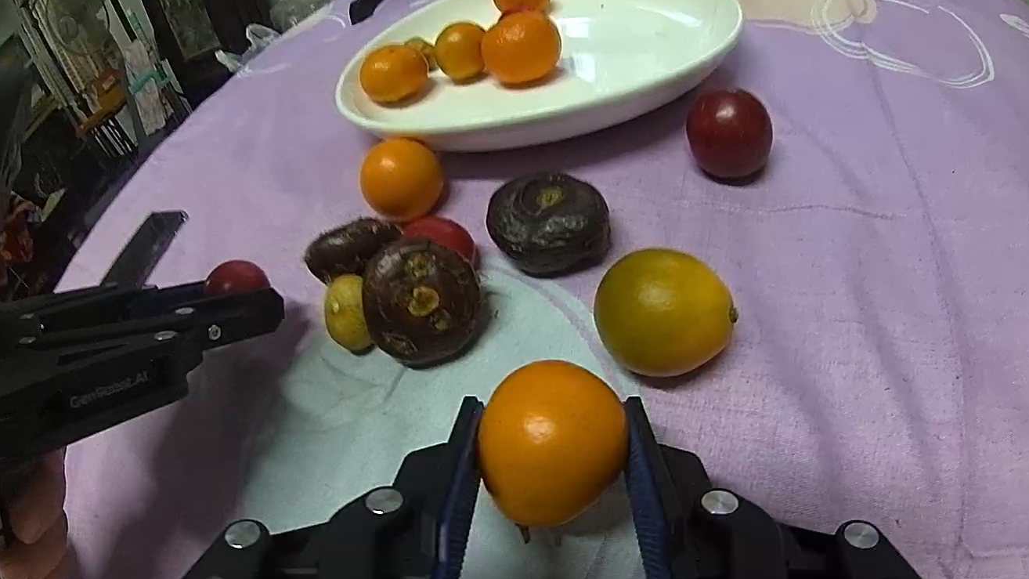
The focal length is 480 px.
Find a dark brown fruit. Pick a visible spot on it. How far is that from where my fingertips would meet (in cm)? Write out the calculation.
Where the fingertips would meet: at (558, 422), depth ≈ 12.9 cm
Dark brown fruit: at (422, 294), depth ≈ 15.3 cm
Forward = object depth − fingertip depth = 15.3 − 12.9 = 2.4 cm
Right of the fingertips ≈ -4.4 cm
Down from the fingertips ≈ -3.5 cm
Straight-line distance = √(forward² + right² + down²) = √(2.4² + (-4.4)² + (-3.5)²) = 6.1 cm
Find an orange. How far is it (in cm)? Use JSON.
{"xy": [552, 435], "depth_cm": 9.6}
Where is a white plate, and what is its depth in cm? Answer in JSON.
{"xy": [644, 32], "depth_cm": 28.4}
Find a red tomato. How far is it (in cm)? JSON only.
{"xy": [235, 276], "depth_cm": 16.5}
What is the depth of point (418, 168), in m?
0.200
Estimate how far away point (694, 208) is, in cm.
18.9
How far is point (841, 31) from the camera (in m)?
0.254
